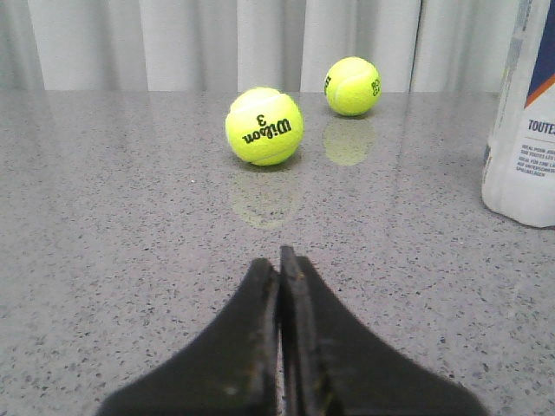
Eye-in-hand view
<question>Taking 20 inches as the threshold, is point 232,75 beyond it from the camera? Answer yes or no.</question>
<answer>Yes</answer>
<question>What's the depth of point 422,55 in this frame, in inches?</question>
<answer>24.4 inches</answer>
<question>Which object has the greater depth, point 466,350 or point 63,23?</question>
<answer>Point 63,23</answer>
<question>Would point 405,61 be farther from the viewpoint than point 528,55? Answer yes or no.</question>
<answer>Yes</answer>
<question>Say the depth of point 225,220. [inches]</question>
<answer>11.8 inches</answer>
